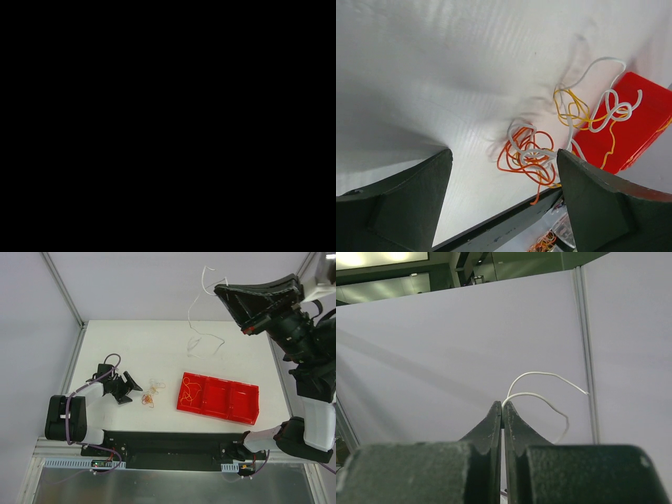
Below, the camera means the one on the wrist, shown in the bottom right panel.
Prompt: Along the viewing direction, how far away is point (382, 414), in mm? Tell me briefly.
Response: About 745 millimeters from the camera.

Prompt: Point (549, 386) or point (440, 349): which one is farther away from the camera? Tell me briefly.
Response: Probably point (549, 386).

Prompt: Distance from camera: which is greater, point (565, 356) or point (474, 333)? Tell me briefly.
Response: Point (565, 356) is farther.

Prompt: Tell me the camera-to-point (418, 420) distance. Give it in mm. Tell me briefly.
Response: The camera is 791 millimeters from point (418, 420).

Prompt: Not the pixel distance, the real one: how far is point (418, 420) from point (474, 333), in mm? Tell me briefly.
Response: 400 millimeters

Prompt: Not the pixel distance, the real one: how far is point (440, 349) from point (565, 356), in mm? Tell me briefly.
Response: Looks like 552 millimeters.

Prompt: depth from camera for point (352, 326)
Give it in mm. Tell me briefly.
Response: I'd estimate 665 millimeters.

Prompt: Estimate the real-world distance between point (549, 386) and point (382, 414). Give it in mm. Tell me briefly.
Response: Around 699 millimeters.

